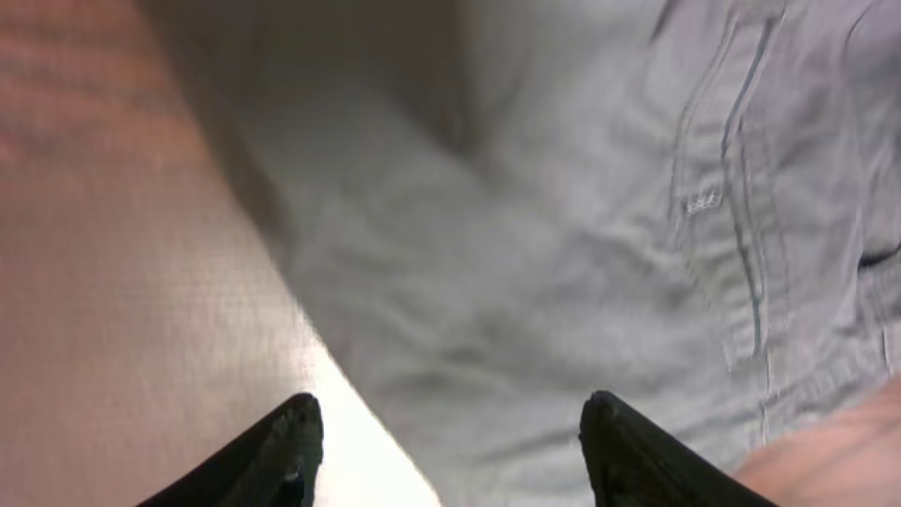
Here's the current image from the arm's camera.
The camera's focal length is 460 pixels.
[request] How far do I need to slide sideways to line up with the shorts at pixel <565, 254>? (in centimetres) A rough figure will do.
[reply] right by 5cm
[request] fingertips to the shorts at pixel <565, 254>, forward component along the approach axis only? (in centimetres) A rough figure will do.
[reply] approx. 11cm
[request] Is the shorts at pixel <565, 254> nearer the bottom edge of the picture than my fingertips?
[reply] no
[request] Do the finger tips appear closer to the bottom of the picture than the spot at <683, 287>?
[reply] yes
